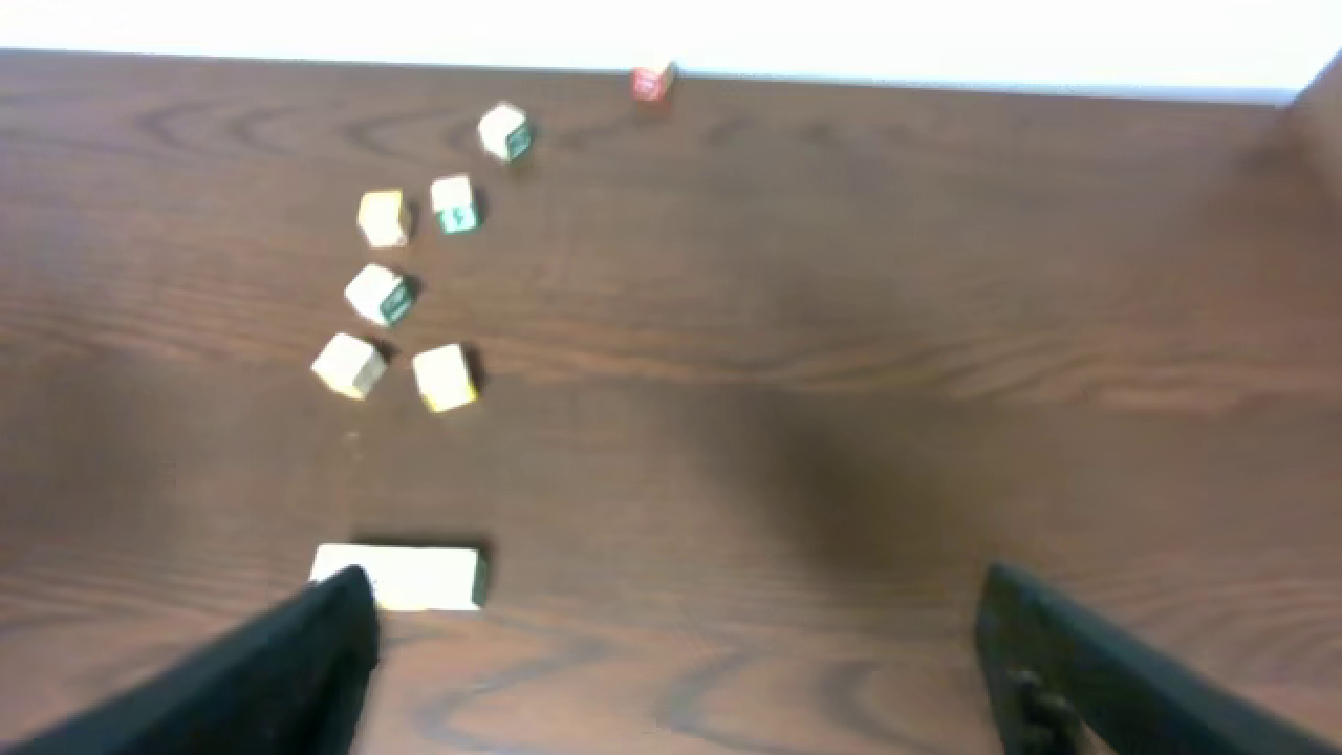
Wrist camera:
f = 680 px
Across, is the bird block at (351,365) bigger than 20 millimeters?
yes
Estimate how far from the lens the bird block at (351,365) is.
approximately 465 millimeters
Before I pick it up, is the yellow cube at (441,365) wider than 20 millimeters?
yes
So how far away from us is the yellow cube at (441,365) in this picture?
approximately 464 millimeters
